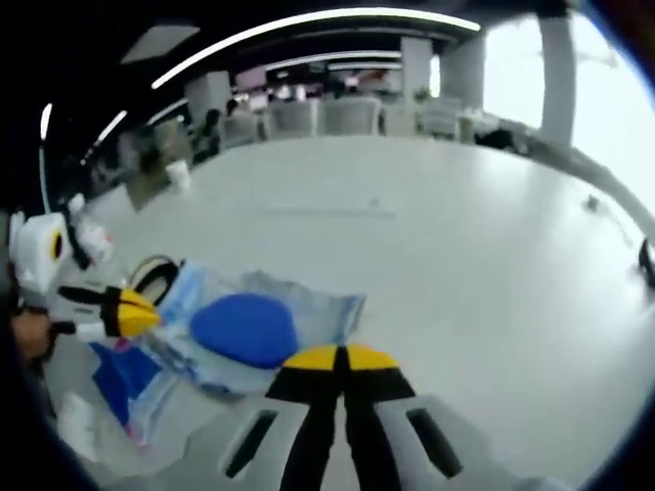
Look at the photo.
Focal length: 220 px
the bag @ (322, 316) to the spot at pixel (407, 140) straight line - 28.5 inches
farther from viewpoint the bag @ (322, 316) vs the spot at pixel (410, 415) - the bag @ (322, 316)
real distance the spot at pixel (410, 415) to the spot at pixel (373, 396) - 0.6 inches
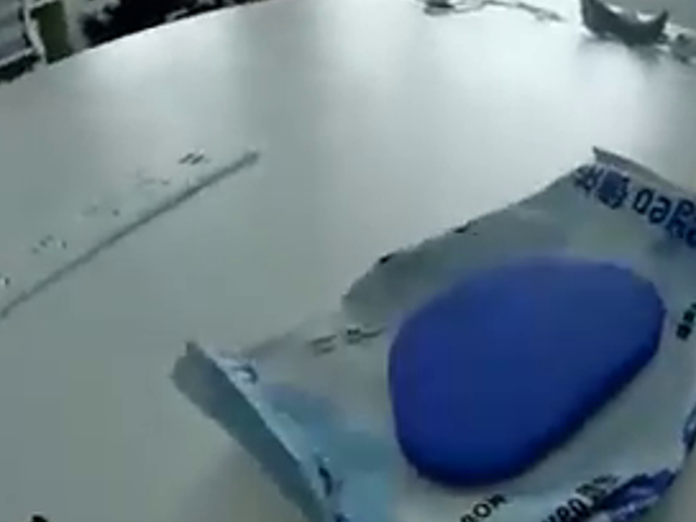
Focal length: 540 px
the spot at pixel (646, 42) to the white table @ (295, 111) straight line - 31.0 inches
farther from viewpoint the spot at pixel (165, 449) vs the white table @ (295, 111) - the white table @ (295, 111)
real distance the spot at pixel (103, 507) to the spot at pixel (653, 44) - 43.6 inches
